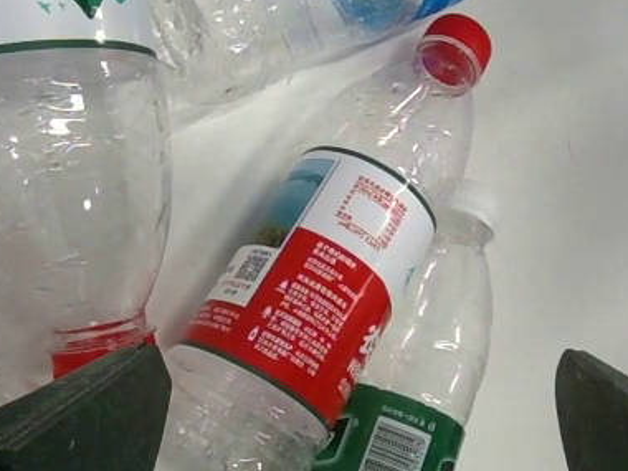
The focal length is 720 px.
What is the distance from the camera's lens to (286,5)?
26.7cm

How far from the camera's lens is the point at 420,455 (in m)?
0.27

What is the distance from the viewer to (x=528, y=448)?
401 mm

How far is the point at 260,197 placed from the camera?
305 millimetres

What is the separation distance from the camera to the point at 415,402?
0.27 metres

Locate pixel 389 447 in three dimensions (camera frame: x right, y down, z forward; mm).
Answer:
(29, 80, 266)

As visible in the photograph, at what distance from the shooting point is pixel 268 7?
0.26m

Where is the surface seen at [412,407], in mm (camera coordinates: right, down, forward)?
(38, 67, 273)

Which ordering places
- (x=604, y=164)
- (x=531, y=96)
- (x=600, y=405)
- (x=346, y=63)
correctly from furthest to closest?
(x=604, y=164) > (x=531, y=96) > (x=346, y=63) > (x=600, y=405)

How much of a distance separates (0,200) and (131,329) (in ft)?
0.18

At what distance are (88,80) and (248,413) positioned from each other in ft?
0.36

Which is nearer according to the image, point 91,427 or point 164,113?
point 91,427

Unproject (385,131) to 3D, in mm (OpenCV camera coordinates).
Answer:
(29, -41, 284)

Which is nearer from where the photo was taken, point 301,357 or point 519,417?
point 301,357

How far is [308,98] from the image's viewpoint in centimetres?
32.2

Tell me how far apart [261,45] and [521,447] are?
268 mm

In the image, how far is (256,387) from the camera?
0.23 metres

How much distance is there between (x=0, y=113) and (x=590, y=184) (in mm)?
359

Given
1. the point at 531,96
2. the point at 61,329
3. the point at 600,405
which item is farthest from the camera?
the point at 531,96

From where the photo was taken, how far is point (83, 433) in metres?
0.11

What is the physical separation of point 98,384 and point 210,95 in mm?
165

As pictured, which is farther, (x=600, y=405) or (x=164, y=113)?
(x=164, y=113)

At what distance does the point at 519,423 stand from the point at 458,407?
0.13 meters
